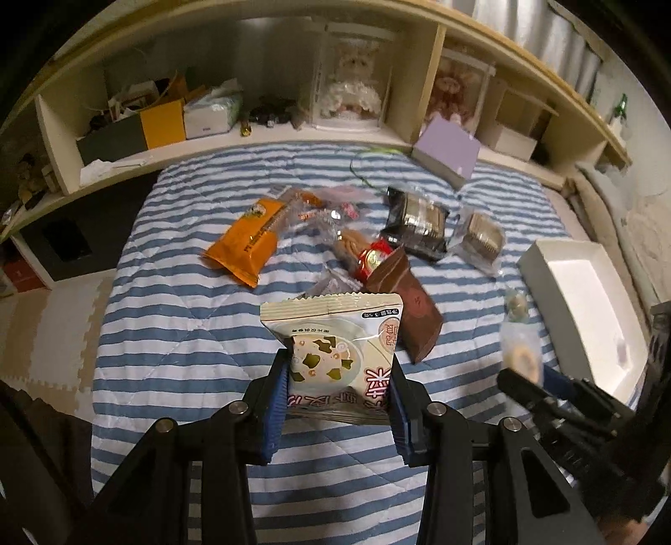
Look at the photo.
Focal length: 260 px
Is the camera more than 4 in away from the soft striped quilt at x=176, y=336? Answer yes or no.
yes

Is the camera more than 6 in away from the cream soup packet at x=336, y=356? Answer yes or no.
no

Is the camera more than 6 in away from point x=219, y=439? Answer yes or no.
no

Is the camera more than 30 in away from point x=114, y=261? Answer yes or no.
no

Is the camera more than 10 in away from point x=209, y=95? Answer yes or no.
yes

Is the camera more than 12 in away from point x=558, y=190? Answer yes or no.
yes

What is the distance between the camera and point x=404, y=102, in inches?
The depth is 15.0 in.

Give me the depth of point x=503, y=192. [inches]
16.3 in from the camera.

